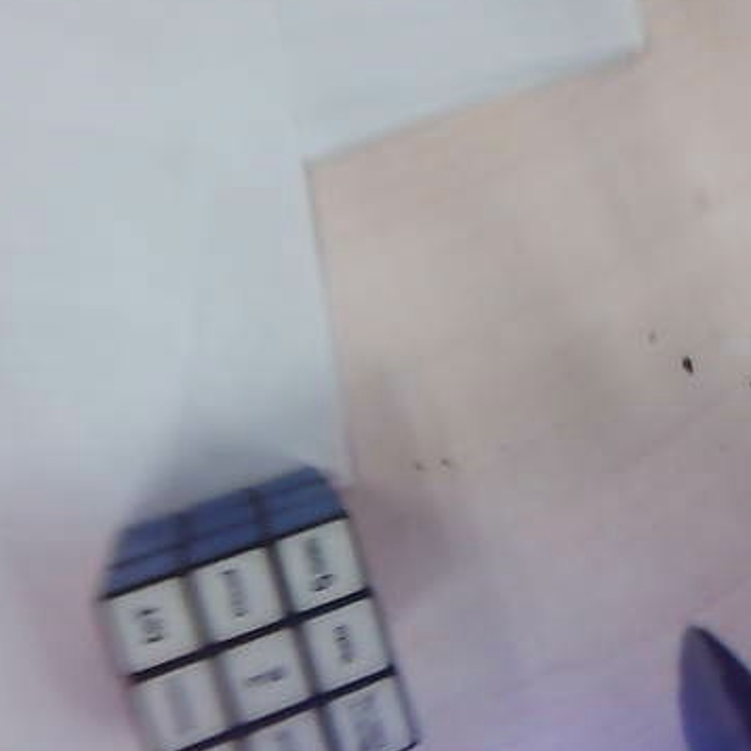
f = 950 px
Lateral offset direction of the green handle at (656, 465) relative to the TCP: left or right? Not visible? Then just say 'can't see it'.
can't see it
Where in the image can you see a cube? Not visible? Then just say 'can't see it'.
(259, 640)
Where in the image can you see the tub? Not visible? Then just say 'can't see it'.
can't see it
